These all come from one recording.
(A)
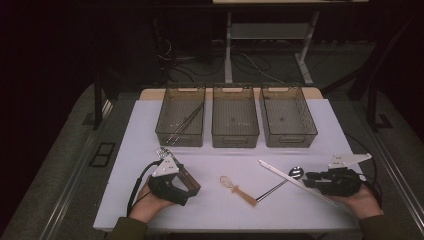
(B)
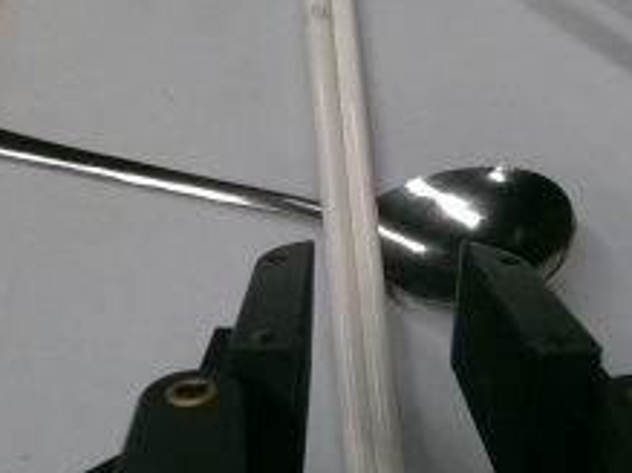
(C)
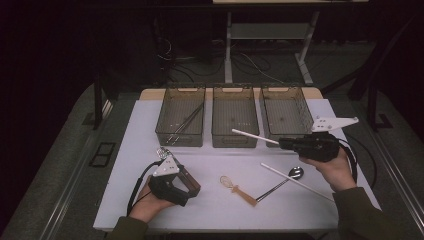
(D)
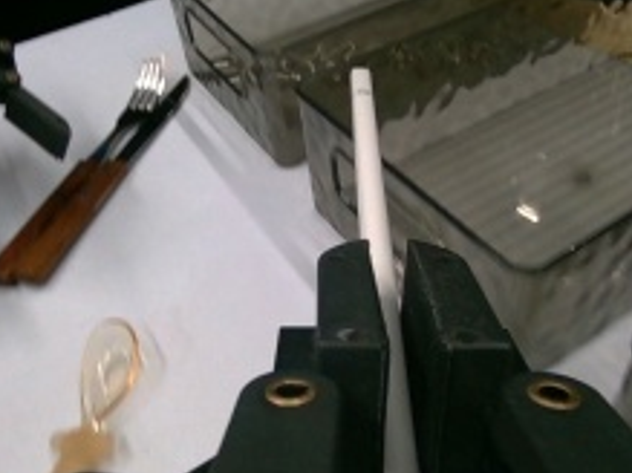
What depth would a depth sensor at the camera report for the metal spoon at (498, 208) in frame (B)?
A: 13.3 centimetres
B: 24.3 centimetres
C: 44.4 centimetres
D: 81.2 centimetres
A: 13.3 centimetres
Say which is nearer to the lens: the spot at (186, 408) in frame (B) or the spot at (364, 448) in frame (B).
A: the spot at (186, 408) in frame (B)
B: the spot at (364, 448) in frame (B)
A: the spot at (186, 408) in frame (B)
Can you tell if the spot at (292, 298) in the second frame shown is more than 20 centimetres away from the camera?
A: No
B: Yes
A: No
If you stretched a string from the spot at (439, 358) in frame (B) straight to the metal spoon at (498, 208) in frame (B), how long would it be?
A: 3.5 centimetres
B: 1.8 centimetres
A: 3.5 centimetres
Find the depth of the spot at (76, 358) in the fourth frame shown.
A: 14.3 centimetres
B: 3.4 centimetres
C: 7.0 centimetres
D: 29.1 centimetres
D: 29.1 centimetres
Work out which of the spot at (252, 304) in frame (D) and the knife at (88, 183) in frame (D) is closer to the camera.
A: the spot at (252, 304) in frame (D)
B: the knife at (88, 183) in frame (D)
A: the spot at (252, 304) in frame (D)
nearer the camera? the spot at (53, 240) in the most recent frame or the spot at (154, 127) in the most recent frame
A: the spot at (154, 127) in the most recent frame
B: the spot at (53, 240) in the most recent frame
B: the spot at (53, 240) in the most recent frame
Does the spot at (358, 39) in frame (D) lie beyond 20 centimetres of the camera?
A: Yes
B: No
A: Yes
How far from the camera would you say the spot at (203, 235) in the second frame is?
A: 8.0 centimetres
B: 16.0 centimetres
B: 16.0 centimetres
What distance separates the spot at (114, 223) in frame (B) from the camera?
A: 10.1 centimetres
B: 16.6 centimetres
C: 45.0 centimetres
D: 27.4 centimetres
B: 16.6 centimetres
